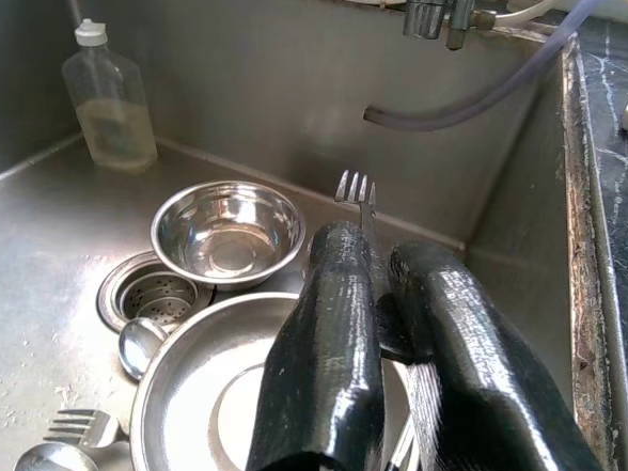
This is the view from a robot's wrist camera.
Q1. Can you measure the large steel plate at (204,404) to the spoon at (50,470)?
a. 0.054 metres b. 0.102 metres
A1. b

Q2. Answer this for the image: pixel (314,319) closer to the camera than pixel (27,469)?
a. No b. Yes
A2. b

Q3. checking depth order, the large steel plate at (204,404) or pixel (257,156) nearer the camera?
a. the large steel plate at (204,404) b. pixel (257,156)
A3. a

Q4. Compute the depth of the spoon at (50,470) in camera coordinates.
a. 0.281 metres b. 0.578 metres
A4. a

Q5. How far off is pixel (167,65) from whoever took this picture?
a. 0.499 metres b. 0.238 metres c. 1.047 metres
A5. a

Q6. Which is nearer to the camera, would you say: pixel (247,280) or pixel (224,72)?
a. pixel (224,72) b. pixel (247,280)
A6. b

